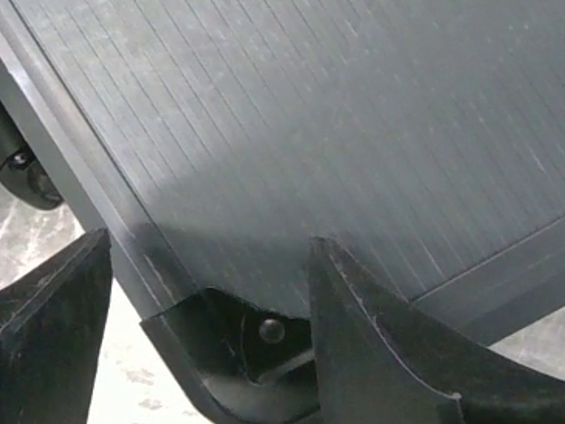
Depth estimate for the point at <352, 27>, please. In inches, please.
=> Looks like 5.6 in.
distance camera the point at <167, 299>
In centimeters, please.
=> The depth is 15.8 cm.
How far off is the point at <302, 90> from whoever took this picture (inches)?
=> Around 5.8 in.
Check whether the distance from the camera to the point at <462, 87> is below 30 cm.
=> yep
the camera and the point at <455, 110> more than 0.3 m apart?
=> nope
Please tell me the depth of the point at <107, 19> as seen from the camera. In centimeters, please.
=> 14.8 cm or so.
